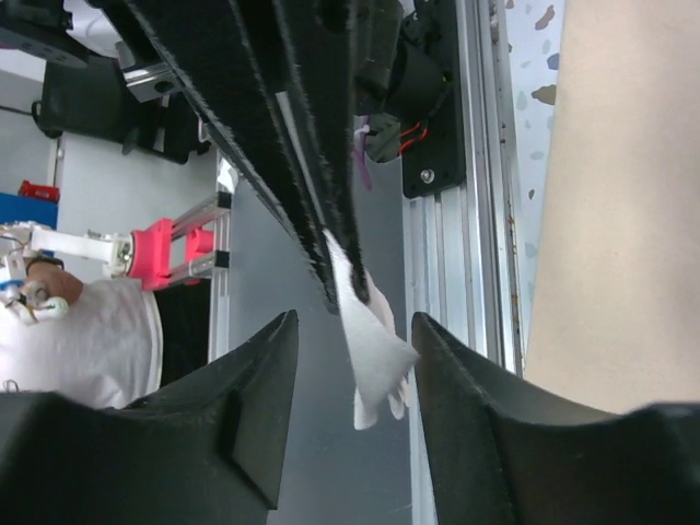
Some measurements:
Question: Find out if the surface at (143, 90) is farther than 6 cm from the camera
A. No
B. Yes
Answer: B

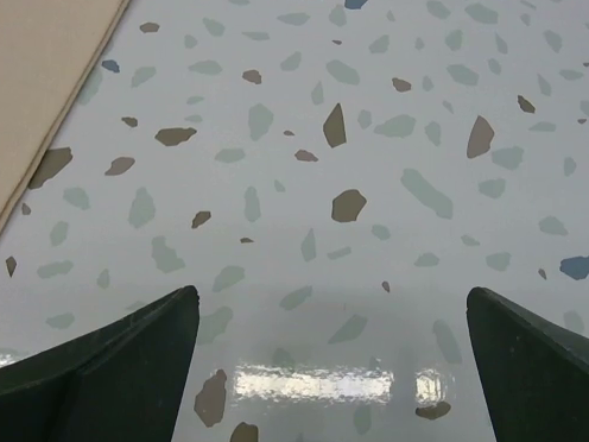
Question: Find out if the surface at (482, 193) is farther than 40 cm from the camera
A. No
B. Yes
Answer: A

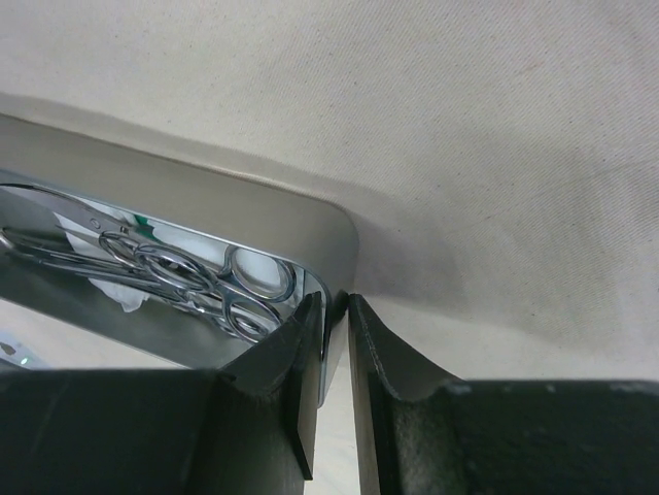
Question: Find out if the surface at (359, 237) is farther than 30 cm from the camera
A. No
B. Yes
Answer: A

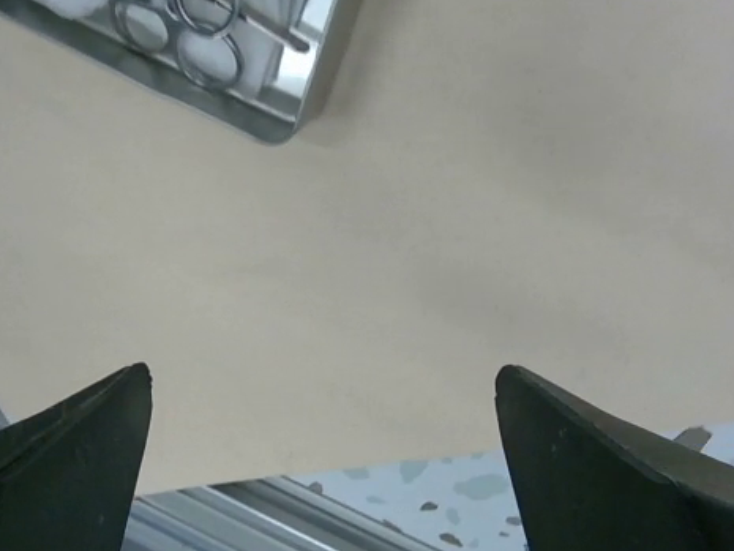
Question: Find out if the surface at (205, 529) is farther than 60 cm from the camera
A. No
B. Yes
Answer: A

